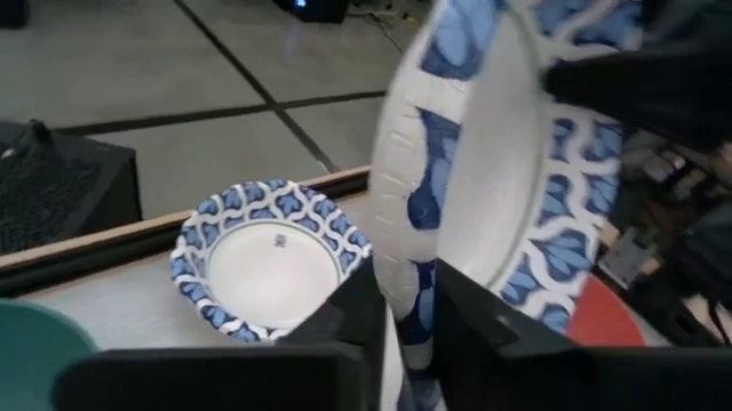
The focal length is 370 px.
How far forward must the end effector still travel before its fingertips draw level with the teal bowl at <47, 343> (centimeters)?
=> 9.9 cm
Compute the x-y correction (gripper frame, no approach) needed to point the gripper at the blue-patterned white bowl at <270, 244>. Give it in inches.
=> 4.8 in to the left / 4.9 in down
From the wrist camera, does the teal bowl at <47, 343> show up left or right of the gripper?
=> left
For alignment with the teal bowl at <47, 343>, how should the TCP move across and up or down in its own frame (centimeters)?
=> 22.3 cm to the left / 11.1 cm down
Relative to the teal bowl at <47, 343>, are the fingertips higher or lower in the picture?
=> higher
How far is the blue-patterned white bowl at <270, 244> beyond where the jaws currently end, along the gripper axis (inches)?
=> 11.0 in
